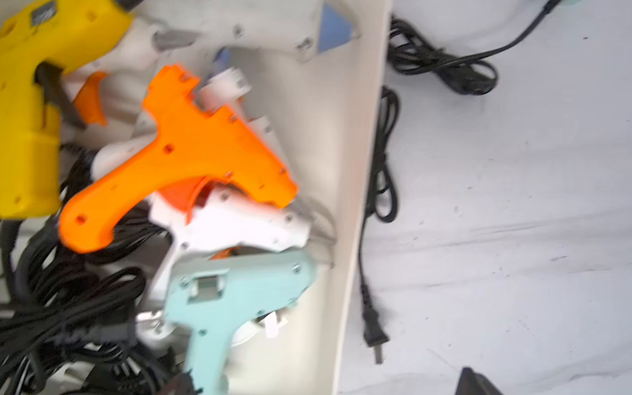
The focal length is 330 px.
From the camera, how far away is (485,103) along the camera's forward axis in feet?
0.90

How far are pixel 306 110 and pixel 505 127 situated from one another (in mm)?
170

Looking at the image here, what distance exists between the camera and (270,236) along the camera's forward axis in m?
0.20

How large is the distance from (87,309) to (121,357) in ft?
0.13

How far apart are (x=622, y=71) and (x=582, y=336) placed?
225 mm

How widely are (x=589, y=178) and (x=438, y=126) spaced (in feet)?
0.48

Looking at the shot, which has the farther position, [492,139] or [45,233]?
[492,139]

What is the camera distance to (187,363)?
0.712 feet

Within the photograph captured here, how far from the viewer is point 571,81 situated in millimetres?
277

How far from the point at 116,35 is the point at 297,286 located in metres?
0.17

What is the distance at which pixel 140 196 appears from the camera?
18.6 cm

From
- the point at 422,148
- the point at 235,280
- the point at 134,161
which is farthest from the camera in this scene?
the point at 422,148

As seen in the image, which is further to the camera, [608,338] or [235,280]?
[608,338]

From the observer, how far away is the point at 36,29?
188mm

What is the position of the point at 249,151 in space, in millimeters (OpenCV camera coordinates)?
(-38, -24, 192)

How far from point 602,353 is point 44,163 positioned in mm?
458

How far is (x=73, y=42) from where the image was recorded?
18.9 centimetres

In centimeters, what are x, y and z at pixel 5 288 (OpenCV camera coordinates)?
(-21.6, 5.9, 24.0)

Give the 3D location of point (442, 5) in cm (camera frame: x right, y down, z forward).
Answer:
(10.3, -14.5, 26.6)

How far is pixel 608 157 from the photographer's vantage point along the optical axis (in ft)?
0.93

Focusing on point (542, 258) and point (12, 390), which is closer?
point (12, 390)

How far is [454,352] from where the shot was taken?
284mm

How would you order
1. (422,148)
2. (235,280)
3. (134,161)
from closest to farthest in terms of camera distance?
1. (134,161)
2. (235,280)
3. (422,148)
